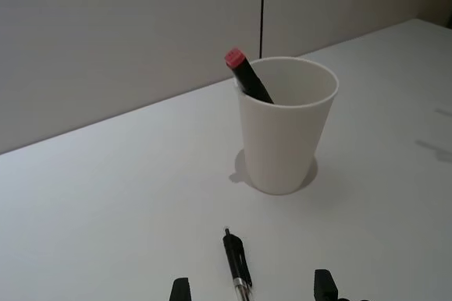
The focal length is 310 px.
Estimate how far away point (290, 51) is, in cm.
54.1
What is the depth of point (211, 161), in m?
0.358
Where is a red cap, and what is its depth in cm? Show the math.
Location: (235, 58)
Opposite edges: (227, 65), (240, 51)
Size in pixels = √((240 - 227)² + (65 - 51)²) = 19 px
Physical size ≈ 1.3 cm
Depth = focal length × physical size / size in pixels = 310 × 1.3 / 19 = 21.2 cm
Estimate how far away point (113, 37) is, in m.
0.368
